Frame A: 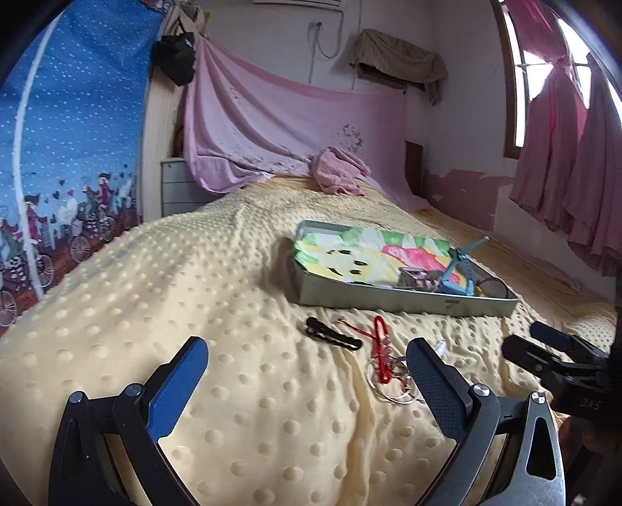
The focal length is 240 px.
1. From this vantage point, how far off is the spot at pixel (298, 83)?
Somewhere near 1.384 m.
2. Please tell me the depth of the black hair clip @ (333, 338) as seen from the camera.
Roughly 0.197 m.
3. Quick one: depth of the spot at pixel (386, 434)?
About 0.130 m.
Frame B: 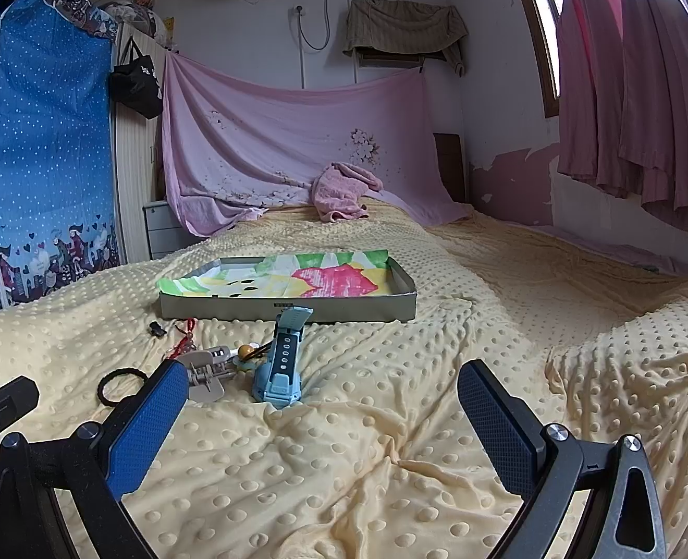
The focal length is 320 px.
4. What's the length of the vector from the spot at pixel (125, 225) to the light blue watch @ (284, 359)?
Best guess: 1.516 m.
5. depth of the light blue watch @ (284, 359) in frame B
Depth: 0.252 m.
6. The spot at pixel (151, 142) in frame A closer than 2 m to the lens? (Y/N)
Y
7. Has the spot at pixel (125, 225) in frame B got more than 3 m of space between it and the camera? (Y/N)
N
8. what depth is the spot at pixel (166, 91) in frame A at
I'd estimate 0.915 m.
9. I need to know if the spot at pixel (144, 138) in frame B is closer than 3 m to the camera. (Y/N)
Y
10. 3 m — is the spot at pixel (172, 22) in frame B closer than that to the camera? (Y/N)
Y
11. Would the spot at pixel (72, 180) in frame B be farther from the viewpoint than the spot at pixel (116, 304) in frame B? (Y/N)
Y
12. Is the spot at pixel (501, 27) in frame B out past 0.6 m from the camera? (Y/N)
Y
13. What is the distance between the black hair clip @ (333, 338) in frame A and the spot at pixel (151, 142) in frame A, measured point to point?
1.397 m or so.
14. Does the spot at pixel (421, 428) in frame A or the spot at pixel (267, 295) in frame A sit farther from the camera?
the spot at pixel (267, 295) in frame A
